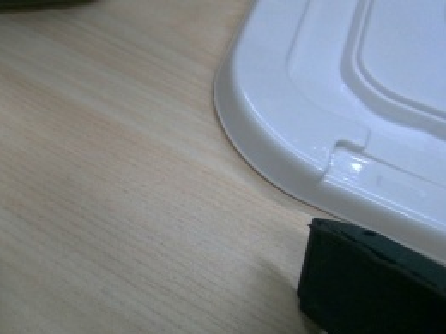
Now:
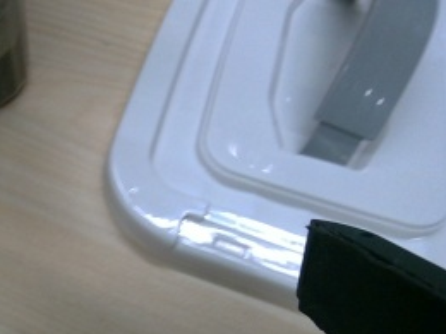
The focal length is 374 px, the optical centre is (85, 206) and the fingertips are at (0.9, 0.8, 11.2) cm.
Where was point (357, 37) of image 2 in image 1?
out of view
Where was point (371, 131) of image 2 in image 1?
out of view
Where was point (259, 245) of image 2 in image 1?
[436, 191]
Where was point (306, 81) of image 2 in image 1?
out of view
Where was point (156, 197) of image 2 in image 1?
[299, 117]
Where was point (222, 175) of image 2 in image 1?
[382, 100]
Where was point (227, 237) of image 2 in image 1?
[394, 176]
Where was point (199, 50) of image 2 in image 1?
out of view
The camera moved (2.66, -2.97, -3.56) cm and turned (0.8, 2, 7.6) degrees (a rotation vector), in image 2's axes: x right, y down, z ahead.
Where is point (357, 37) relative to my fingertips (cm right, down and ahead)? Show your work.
Same point in image 1: out of view, so can't triangulate
Depth ≈ 14.3 cm
Right of the camera ≈ 10.5 cm
Down from the camera ≈ -6.6 cm
From the fingertips = (right, down, depth) − fingertips = (10.5, -6.6, 14.3) − (0.9, 0.8, 11.2) = (9.6, -7.4, 3.1) cm
Between the fingers? no
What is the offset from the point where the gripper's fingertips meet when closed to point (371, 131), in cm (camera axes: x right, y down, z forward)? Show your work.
Same point in image 1: out of view, so can't triangulate
Depth ≈ 14.4 cm
Right of the camera = (x − centre x) × depth ÷ focal length = (371 − 85) × 14.4 ÷ 374 = 11.0 cm
Down from the camera = (y − centre y) × depth ÷ focal length = (131 − 206) × 14.4 ÷ 374 = -2.9 cm
From the fingertips = (right, down, depth) − fingertips = (11.0, -2.9, 14.4) − (0.9, 0.8, 11.2) = (10.1, -3.7, 3.2) cm
Between the fingers? no
